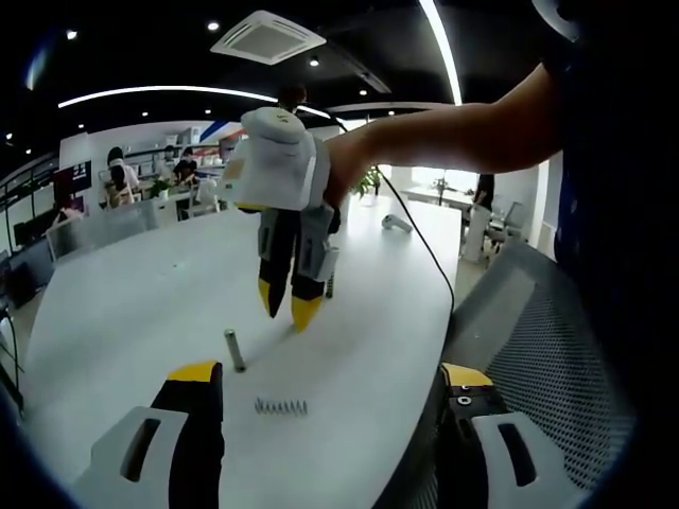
Kindly provide the distance between the surface at <192, 202> and the surface at <249, 298>. 2788mm.
Of the surface at <432, 327> and the surface at <301, 365>, which sits deeper in the scene? The surface at <432, 327>.
what depth is the surface at <232, 233> at 746mm.
If you measured from the camera, would the surface at <192, 202> or the surface at <367, 163> be closer? The surface at <367, 163>.
is the surface at <249, 298> nearer to camera compared to the surface at <274, 300>
Reply YES or NO. NO.
Could you tell me how far apart the surface at <274, 300> and the surface at <432, 327> really are? 240mm.
